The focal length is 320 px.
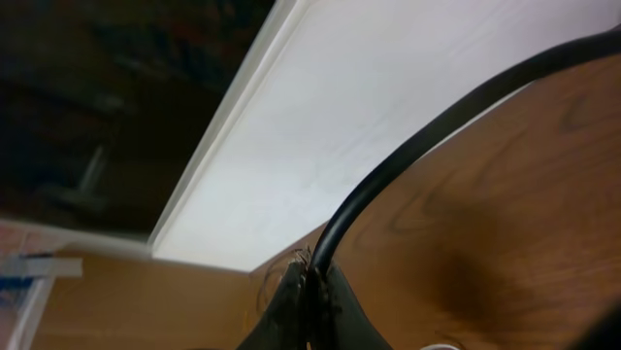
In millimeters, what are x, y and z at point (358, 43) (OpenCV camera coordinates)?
(68, -173, 418)

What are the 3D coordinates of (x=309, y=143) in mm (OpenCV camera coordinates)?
(3, -55, 582)

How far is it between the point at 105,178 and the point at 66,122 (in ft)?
0.803

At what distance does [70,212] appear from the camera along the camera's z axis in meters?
0.965

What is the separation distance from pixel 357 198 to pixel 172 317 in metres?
1.080

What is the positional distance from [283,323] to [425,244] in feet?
1.797

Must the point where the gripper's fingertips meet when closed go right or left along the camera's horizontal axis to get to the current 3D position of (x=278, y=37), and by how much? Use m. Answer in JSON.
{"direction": "left", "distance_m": 0.037}

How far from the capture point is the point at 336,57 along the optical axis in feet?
1.427

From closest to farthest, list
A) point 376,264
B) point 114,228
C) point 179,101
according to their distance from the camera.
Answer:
point 376,264, point 114,228, point 179,101

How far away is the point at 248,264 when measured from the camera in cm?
112.0

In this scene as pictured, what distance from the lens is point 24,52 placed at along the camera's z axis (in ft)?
3.716

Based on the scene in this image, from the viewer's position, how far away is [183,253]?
1011 mm

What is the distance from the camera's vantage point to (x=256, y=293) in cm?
108.5

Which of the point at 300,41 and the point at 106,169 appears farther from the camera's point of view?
the point at 106,169

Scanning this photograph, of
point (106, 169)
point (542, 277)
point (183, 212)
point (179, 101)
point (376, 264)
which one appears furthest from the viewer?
point (179, 101)

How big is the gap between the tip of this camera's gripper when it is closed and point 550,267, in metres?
0.430

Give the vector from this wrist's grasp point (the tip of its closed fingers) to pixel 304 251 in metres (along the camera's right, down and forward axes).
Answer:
(-0.009, 0.185, 0.795)

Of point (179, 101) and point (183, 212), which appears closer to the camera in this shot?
point (183, 212)

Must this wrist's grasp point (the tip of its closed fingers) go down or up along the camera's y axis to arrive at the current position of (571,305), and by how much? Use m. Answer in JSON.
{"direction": "down", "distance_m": 0.119}

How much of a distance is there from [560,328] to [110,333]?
1023 millimetres

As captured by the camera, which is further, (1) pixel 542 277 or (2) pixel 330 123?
(2) pixel 330 123

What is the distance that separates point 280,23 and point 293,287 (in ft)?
1.292

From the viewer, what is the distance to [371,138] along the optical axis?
57.7 centimetres

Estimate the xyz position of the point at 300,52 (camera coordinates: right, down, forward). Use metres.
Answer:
(-0.010, -0.164, 0.426)

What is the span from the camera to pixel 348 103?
50.5 cm

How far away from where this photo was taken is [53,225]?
0.926m

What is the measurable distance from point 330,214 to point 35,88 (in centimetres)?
112.0
